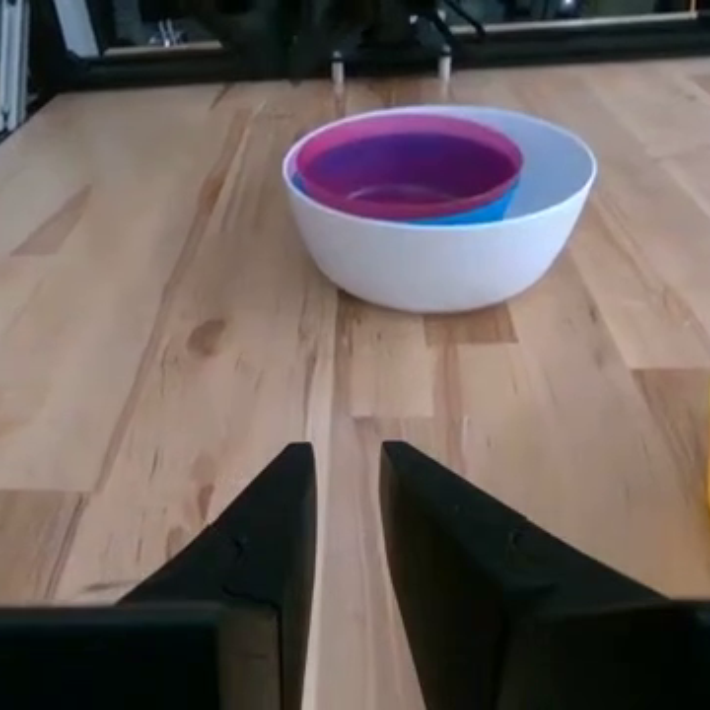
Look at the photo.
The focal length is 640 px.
Which way along the left-right axis of the frame is the hand from the purple bowl at (415, 166)? left
In which horizontal direction in the image must the white bowl at (415, 267) be moved to line up with the gripper? left
Quick check: if the gripper pushes 14 cm straight ahead, do the fingertips go beyond the purple bowl at (415, 166)? no
